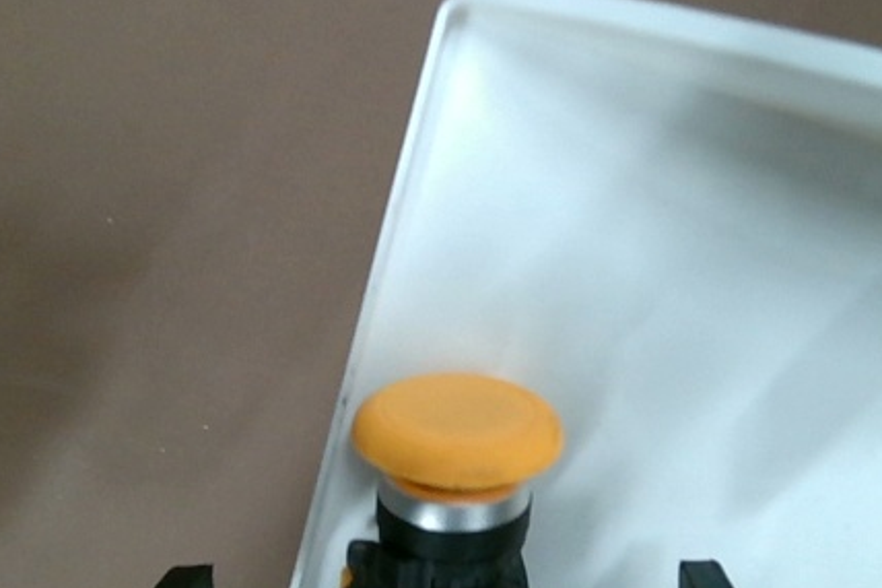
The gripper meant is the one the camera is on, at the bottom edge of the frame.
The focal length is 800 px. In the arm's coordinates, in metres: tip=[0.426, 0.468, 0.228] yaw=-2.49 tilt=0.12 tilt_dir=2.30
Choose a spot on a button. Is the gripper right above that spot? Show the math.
Button: pixel (456, 502)
Where the gripper would land: (453, 483)
Offset right in the image ~ 0.000 m
Offset up in the image ~ -0.007 m
Image right, in the arm's axes = (cos(yaw), sin(yaw)) = (cos(-2.49), sin(-2.49)) = (-0.795, -0.606)
Image up, in the arm's axes = (-sin(yaw), cos(yaw)) = (0.606, -0.795)
Move = offset right * image right + offset up * image up = 0.000 * (-0.795, -0.606) + (-0.007) * (0.606, -0.795) = (-0.004, 0.006) m
Target = tip + move = (0.426, 0.468) + (-0.004, 0.006) = (0.422, 0.474) m
Distance to move = sqrt((-0.004)**2 + 0.006**2) = 0.007 m
Lined up (within 0.02 m)? 0.007 < 0.02, so yes
